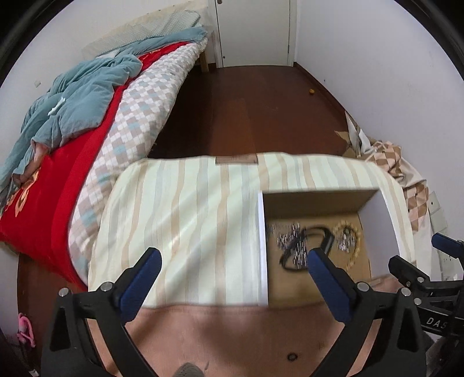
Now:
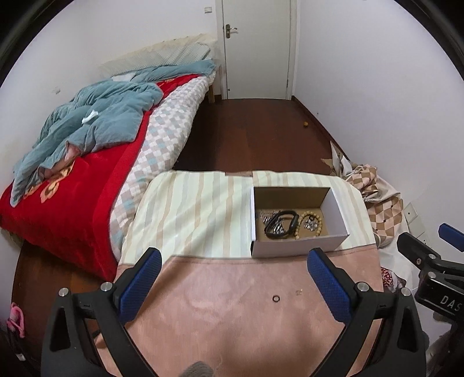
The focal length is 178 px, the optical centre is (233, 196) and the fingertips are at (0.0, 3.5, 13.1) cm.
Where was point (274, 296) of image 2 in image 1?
[290, 354]
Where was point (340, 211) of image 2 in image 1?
[393, 226]
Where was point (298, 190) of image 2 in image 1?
[332, 194]
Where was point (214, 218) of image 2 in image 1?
[198, 242]
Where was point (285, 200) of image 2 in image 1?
[309, 203]
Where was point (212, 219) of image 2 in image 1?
[195, 244]
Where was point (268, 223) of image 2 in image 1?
[287, 246]
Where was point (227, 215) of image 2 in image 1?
[219, 234]
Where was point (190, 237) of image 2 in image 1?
[163, 275]
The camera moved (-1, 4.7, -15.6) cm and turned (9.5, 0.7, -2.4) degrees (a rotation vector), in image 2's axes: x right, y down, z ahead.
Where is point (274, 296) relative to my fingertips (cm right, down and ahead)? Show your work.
Match in image 1: (290, 354)
Lens distortion: too large to triangulate
Estimated depth ≈ 27.0 cm
Right of the camera ≈ 7.1 cm
Down from the camera ≈ 17.4 cm
Offset = (right, down, depth) − fingertips = (7.1, 17.4, 27.0) − (0.0, 3.5, 13.1) = (7.1, 13.9, 13.9) cm
Between the fingers? no
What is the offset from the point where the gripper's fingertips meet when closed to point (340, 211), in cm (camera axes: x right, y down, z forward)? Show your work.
Match in image 1: (393, 226)
Lens distortion: too large to triangulate
Estimated depth ≈ 29.9 cm
Right of the camera ≈ 20.7 cm
Down from the camera ≈ 2.9 cm
Offset = (right, down, depth) − fingertips = (20.7, 2.9, 29.9) − (0.0, 3.5, 13.1) = (20.7, -0.6, 16.8) cm
Between the fingers? no
